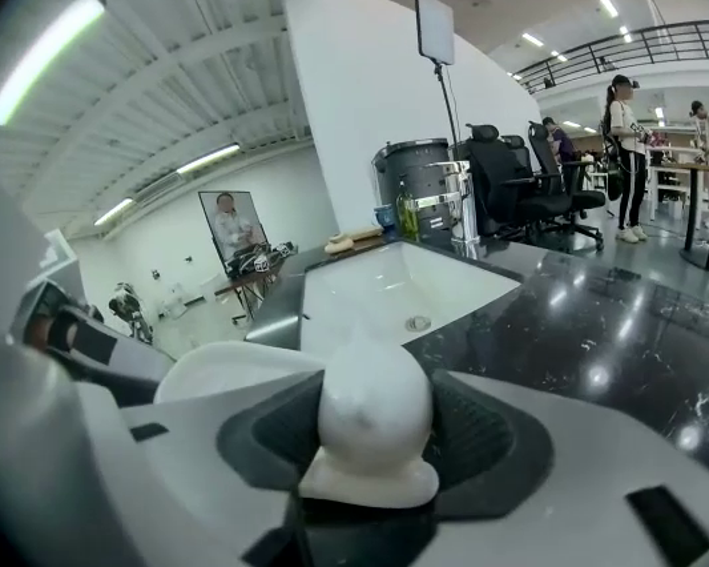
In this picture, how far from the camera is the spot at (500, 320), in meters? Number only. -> 0.182
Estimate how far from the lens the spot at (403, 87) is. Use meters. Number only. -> 1.221
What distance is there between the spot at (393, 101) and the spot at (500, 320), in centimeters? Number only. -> 180.8
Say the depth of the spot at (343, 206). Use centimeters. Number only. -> 125.9
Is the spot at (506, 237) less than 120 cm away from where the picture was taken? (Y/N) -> N
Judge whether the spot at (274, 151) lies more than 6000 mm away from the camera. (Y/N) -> N
